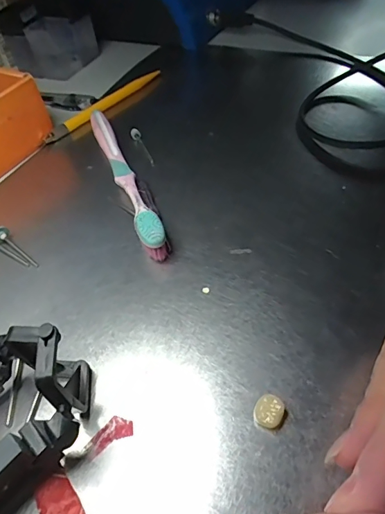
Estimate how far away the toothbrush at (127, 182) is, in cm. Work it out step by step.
Edges: (91, 113), (165, 260)
Real size across the line of sight: about 11.3 cm
Size in pixels = sqrt((165 - 91)^2 + (260 - 113)^2) = 165 px
Focal length: about 400 px
Depth = focal length * real size / size in pixels = 400 * 11.3 / 165 = 27.4 cm
